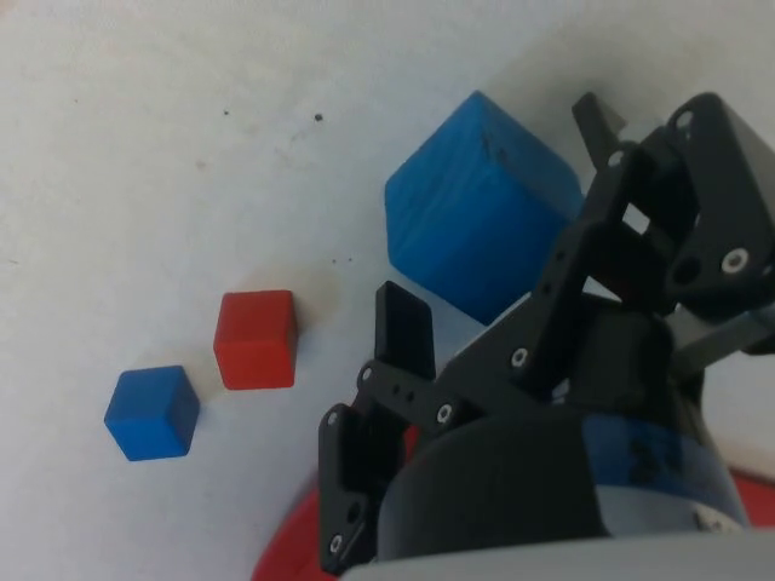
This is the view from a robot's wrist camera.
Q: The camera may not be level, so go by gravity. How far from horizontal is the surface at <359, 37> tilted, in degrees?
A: 0
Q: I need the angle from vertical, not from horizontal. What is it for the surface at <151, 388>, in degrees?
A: 0
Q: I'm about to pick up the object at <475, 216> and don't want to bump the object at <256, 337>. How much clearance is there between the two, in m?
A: 0.07
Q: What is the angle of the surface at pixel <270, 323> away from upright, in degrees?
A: 0
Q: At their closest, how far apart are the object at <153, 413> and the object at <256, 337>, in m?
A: 0.03
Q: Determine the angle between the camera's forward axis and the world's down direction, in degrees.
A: 42
